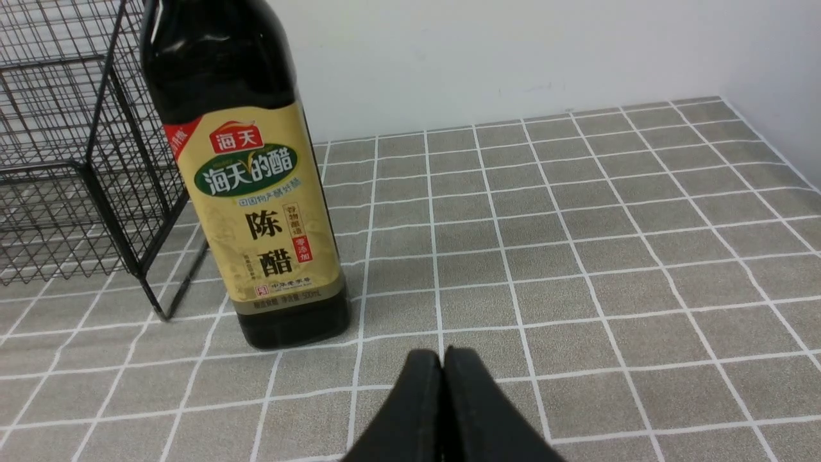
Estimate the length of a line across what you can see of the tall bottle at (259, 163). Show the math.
Actual size ≈ 6.7 cm
Opposite edges: (185, 184), (314, 149)
Apparent size = √((314 − 185)² + (184 − 149)²) = 134 px
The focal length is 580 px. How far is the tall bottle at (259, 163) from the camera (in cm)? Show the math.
Distance = focal length × actual size ÷ apparent size = 580 × 6.7 ÷ 134 = 29.0 cm
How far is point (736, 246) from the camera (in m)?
0.39
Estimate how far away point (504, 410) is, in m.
0.09
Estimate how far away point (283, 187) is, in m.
0.30
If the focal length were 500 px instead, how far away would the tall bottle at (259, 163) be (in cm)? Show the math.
Distance = focal length × actual size ÷ apparent size = 500 × 6.7 ÷ 134 = 25.0 cm
